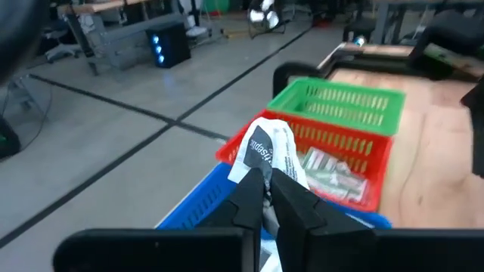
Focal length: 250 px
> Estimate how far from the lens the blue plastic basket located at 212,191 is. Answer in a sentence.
The blue plastic basket located at 212,191 is at a depth of 235 mm.
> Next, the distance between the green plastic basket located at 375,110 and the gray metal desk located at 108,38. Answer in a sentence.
The segment joining the green plastic basket located at 375,110 and the gray metal desk located at 108,38 has a length of 3291 mm.
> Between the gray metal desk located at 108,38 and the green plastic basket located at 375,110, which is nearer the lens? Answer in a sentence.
Of the gray metal desk located at 108,38 and the green plastic basket located at 375,110, the one nearer the lens is the green plastic basket.
